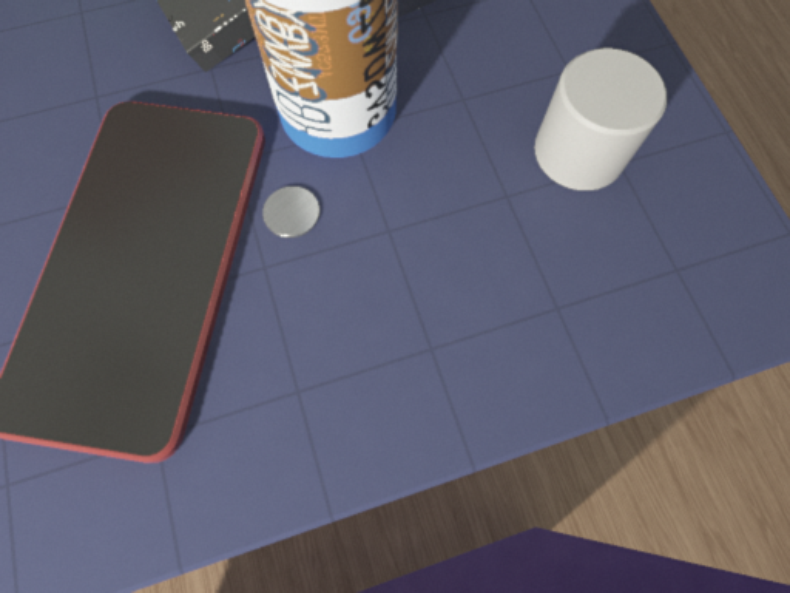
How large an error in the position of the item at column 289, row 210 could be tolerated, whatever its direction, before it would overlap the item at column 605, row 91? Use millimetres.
102
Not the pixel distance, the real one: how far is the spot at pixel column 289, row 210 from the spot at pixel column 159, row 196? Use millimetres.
55
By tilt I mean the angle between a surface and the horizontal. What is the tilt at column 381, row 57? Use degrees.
90
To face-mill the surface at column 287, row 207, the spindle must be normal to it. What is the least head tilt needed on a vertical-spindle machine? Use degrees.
0
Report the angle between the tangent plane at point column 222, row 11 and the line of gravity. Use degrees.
74
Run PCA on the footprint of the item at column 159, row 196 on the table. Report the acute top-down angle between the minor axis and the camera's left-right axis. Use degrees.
8
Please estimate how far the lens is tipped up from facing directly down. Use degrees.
20
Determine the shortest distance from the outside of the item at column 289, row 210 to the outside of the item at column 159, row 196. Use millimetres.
7
